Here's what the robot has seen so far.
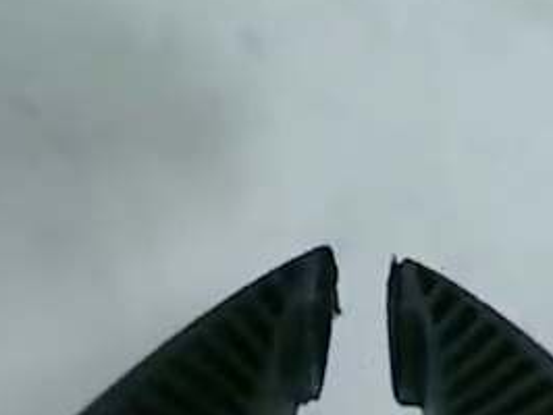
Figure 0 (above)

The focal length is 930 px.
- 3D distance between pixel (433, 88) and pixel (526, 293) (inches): 1.8
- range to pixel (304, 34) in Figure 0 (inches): 6.3
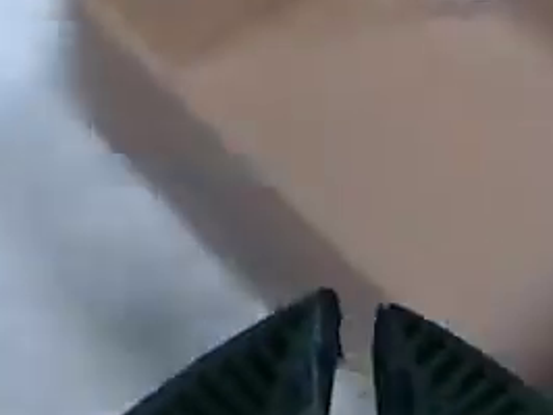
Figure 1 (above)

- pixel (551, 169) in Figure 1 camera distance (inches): 10.4
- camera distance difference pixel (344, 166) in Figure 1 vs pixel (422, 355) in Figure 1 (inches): 5.8
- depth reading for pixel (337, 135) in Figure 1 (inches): 10.7
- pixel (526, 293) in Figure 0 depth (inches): 7.0
